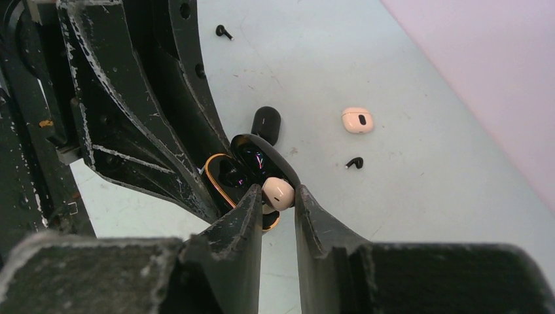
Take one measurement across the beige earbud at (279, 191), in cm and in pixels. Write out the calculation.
True size: about 1.5 cm
Endpoints: (270, 207), (285, 181)
Size in the image = sqrt((285 - 270)^2 + (207 - 181)^2) = 30 px
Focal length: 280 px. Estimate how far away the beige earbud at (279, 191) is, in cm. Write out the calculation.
Distance from the camera = focal length * true size / size in the image = 280 * 1.5 / 30 = 14.0 cm
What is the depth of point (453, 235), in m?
0.448
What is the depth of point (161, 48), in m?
0.156
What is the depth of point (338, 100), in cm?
49.4
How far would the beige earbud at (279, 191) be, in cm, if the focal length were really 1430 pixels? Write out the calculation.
Distance from the camera = focal length * true size / size in the image = 1430 * 1.5 / 30 = 71.5 cm
